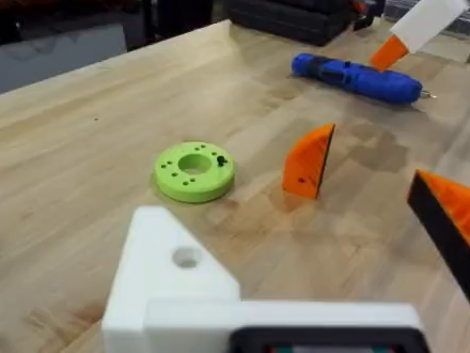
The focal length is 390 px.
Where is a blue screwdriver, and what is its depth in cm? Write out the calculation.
Pixel: (356, 75)
Edges: (291, 65), (421, 94)
Size in the image = √((421 − 291)² + (94 − 65)²) = 133 px
Actual size ≈ 20.8 cm
Depth = focal length × actual size / size in the image = 390 × 20.8 / 133 = 61.0 cm
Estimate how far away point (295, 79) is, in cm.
66.1
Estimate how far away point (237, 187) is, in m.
0.437
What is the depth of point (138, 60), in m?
0.695
